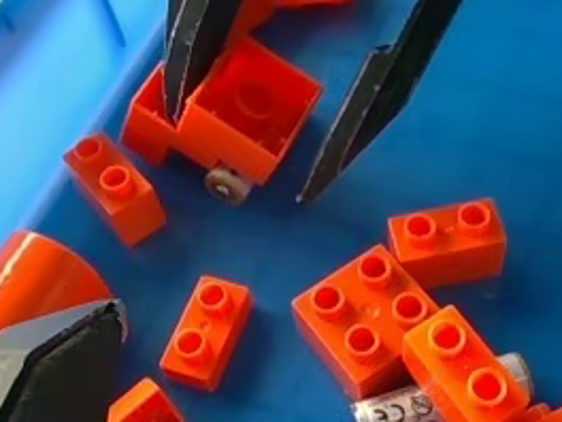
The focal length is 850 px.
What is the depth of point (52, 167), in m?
0.25
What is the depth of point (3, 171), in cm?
23.5
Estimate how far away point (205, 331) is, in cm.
21.9
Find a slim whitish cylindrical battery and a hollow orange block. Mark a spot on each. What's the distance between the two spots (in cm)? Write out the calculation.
Slim whitish cylindrical battery: at (405, 414), depth ≈ 20.1 cm
Hollow orange block: at (216, 316), depth ≈ 22.0 cm
Offset across the image ≈ 5.3 cm
Depth offset = 22.0 - 20.1 = 1.9 cm
Distance = sqrt(offset across the image^2 + depth offset^2) = sqrt(5.3^2 + 1.9^2) = 5.6 cm
